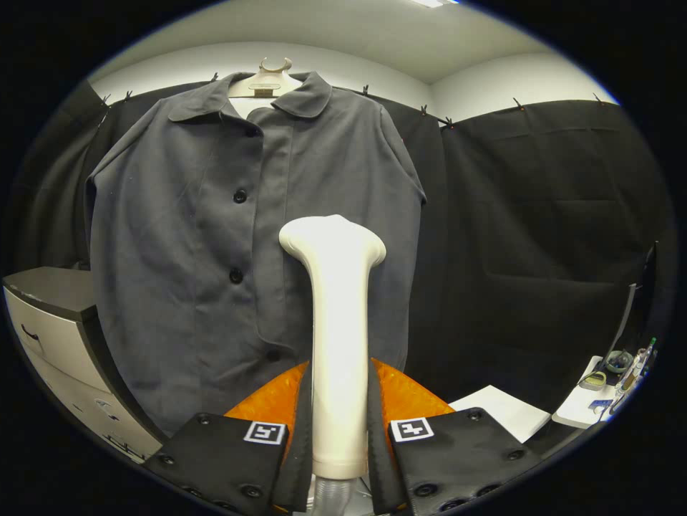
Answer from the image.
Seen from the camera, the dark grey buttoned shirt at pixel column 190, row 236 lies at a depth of 21.5 centimetres.
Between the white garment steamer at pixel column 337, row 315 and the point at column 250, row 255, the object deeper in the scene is the point at column 250, row 255.
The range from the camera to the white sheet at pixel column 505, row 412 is 50.4 centimetres.
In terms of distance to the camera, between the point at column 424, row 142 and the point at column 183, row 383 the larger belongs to the point at column 424, row 142.
